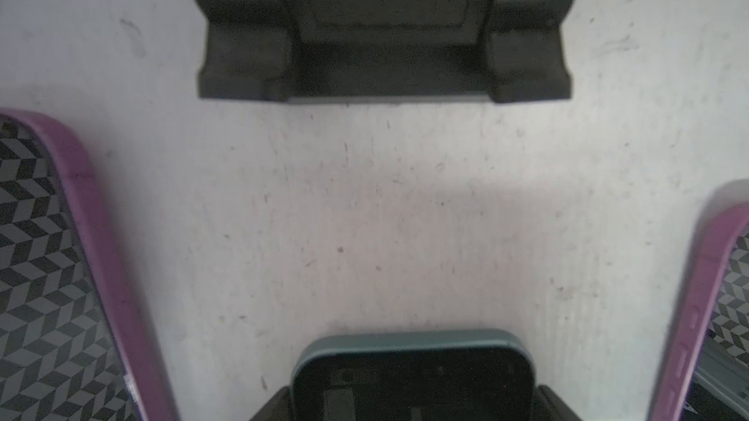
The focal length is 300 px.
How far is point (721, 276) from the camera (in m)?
0.087
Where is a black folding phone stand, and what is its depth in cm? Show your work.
Pixel: (306, 35)
Opposite edges: (207, 19), (562, 19)
Size in the image = 562 - 207 = 355 px
Real size ~ 7.3 cm
Distance from the camera = focal length * real size / size in the image = 300 * 7.3 / 355 = 6.2 cm
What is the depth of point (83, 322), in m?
0.084
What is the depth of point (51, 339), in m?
0.083
